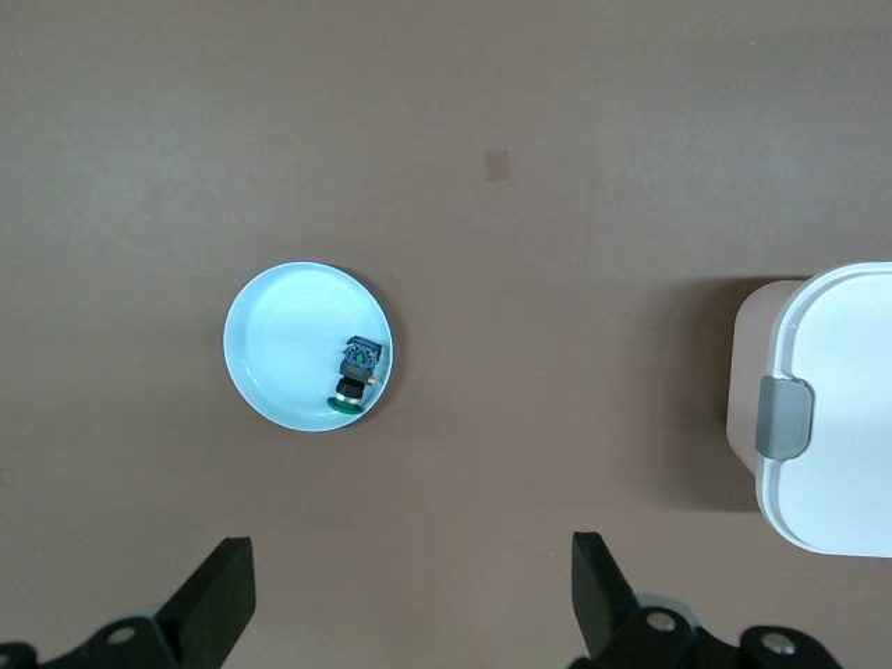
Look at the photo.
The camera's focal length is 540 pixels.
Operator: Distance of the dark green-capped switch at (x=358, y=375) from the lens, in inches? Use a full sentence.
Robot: Along the camera's viewing axis, the dark green-capped switch at (x=358, y=375) is 22 inches out.
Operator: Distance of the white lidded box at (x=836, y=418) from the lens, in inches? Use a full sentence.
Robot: Along the camera's viewing axis, the white lidded box at (x=836, y=418) is 16 inches out.
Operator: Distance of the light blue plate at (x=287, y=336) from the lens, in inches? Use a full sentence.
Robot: Along the camera's viewing axis, the light blue plate at (x=287, y=336) is 23 inches out.
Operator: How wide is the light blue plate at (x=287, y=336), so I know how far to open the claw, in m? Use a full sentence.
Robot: The real width of the light blue plate at (x=287, y=336) is roughly 0.19 meters.
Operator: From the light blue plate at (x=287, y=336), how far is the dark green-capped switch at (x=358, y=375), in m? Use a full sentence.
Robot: Between the light blue plate at (x=287, y=336) and the dark green-capped switch at (x=358, y=375), the distance is 0.10 meters.
